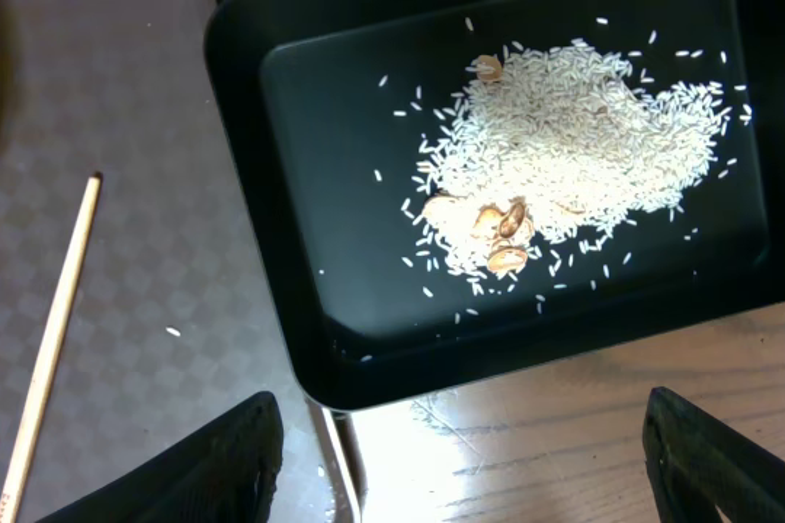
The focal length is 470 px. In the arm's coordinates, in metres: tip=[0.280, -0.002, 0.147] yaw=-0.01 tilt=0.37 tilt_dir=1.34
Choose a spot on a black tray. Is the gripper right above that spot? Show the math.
Black tray: at (301, 55)
Where the gripper would land: (429, 305)
Gap right in the image: about -0.064 m
Gap up in the image: about 0.126 m
Image right, in the arm's axes = (cos(yaw), sin(yaw)) = (cos(-0.01), sin(-0.01)) = (1.000, -0.010)
Image up, in the arm's axes = (-sin(yaw), cos(yaw)) = (0.010, 1.000)
Move = gap right * image right + gap up * image up = -0.064 * (1.000, -0.010) + 0.126 * (0.010, 1.000) = (-0.063, 0.127) m
New position = tip + move = (0.280, -0.002) + (-0.063, 0.127) = (0.217, 0.125) m
Length of the move = sqrt((-0.063)^2 + 0.127^2) = 0.142 m
Lined up (within 0.02 m)? 0.142 >= 0.02, so no
